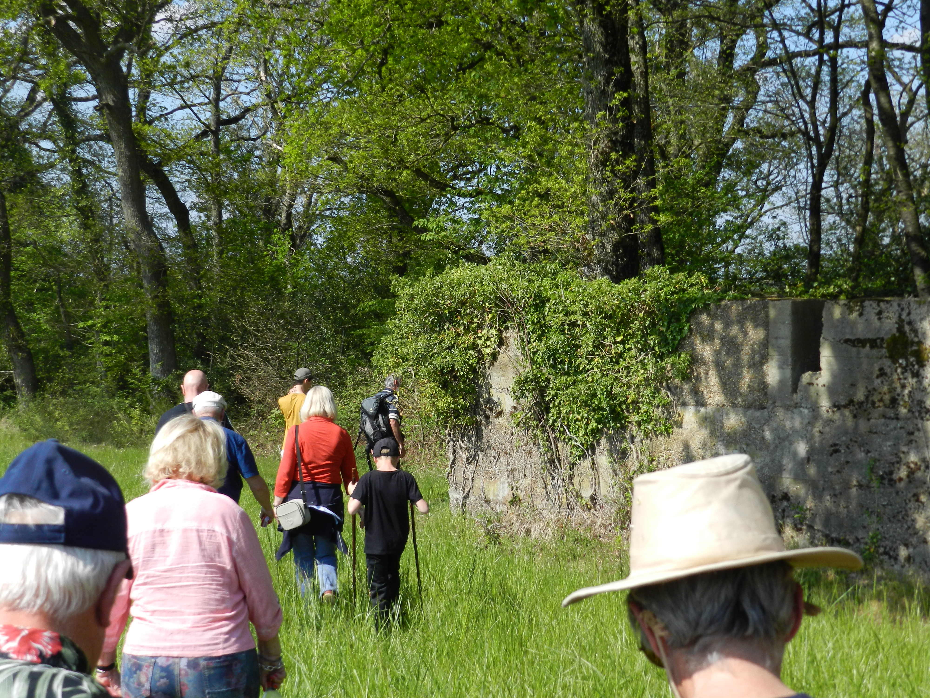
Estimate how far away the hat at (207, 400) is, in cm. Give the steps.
Edges: (192, 402), (225, 400)
Actual size ≈ 19.9 cm
Size in the image = √((225 - 192)² + (402 - 400)²) = 33 px
Focal length ≈ 1610 px
Distance = focal length · actual size / size in the image = 1610 · 19.9 / 33 = 970.9 cm
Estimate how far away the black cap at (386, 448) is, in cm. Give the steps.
Edges: (372, 447), (400, 447)
Actual size ≈ 18.0 cm
Size in the image = 400 - 372 = 28 px
Distance = focal length · actual size / size in the image = 1610 · 18.0 / 28 = 1035.0 cm
